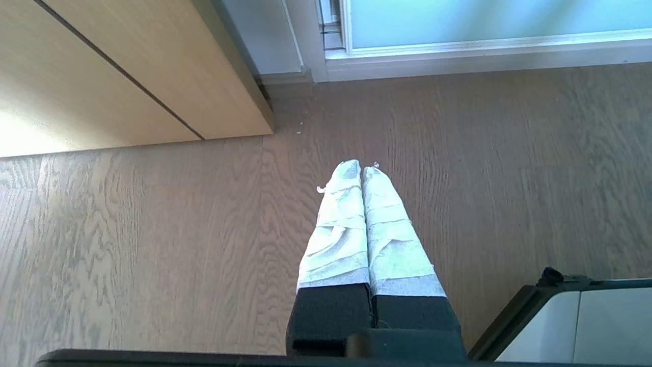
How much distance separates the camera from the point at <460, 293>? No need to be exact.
The depth is 64 cm.
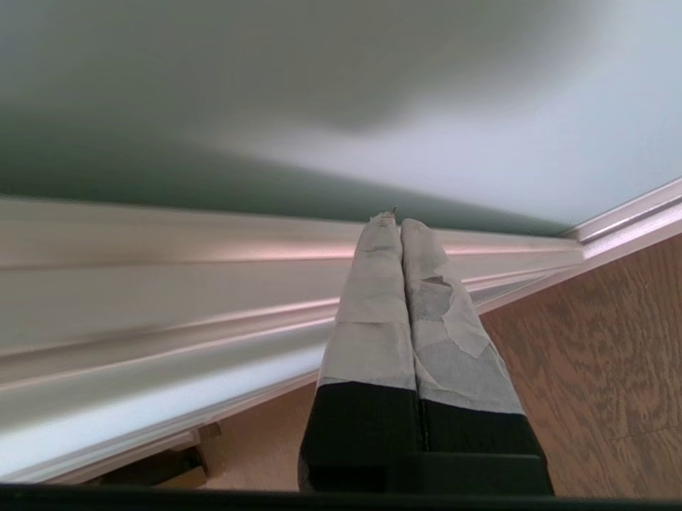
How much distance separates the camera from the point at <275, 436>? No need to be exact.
The depth is 99 cm.
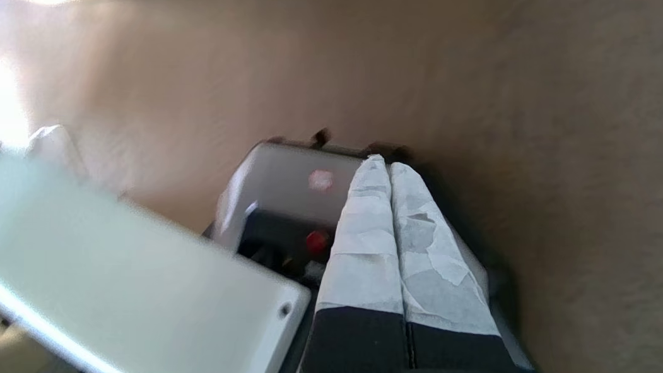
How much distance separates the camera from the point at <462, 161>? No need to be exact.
The depth is 71 cm.
